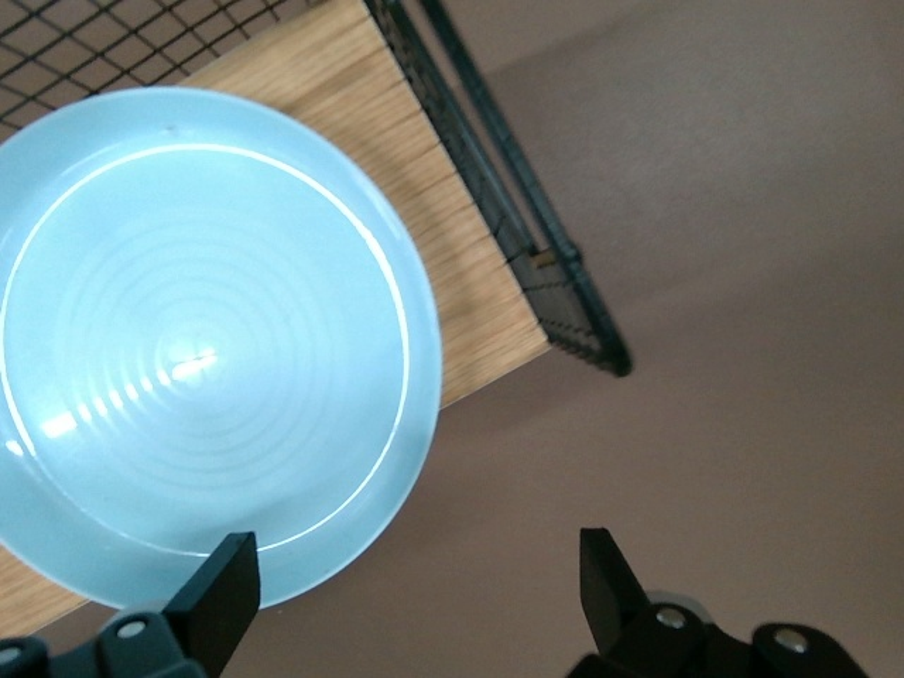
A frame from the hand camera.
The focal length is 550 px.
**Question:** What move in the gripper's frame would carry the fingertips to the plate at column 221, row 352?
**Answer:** left 77 mm, then up 50 mm, then forward 47 mm

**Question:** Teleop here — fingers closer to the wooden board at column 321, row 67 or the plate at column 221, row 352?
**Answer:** the plate

